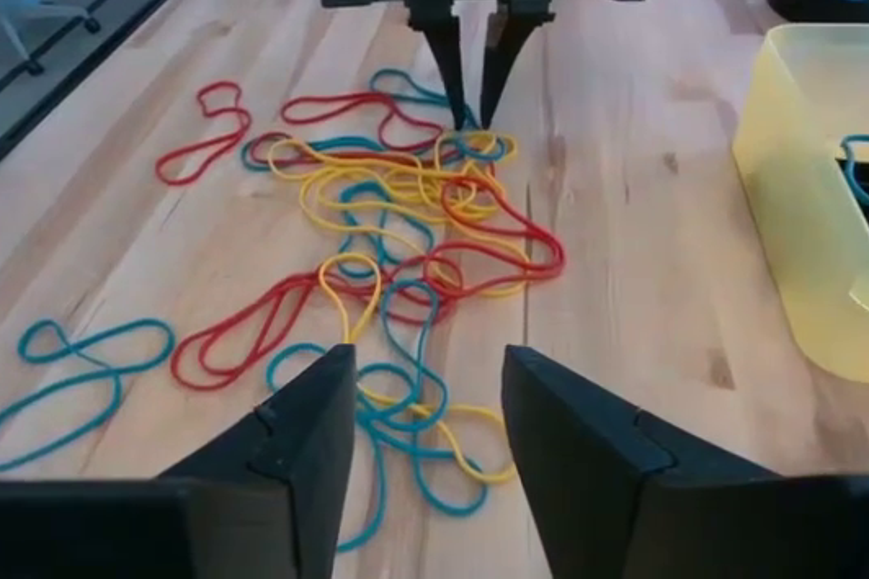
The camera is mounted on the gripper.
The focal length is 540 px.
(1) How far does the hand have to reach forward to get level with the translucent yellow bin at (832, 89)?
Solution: 8.8 inches ahead.
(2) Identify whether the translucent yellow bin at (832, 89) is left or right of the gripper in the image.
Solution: Right.
